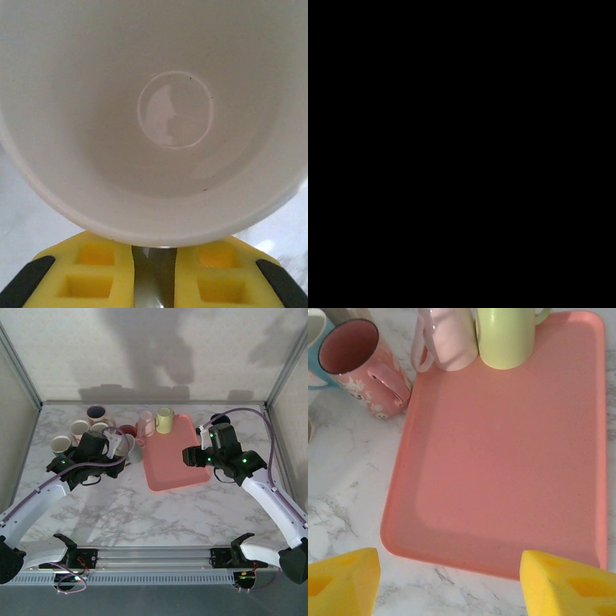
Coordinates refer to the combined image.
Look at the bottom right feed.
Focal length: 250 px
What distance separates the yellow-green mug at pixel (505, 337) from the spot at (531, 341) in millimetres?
around 53 mm
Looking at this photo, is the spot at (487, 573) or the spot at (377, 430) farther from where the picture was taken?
the spot at (377, 430)
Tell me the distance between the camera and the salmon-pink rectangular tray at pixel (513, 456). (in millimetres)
around 337 mm
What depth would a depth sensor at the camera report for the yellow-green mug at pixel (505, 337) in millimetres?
around 329 mm
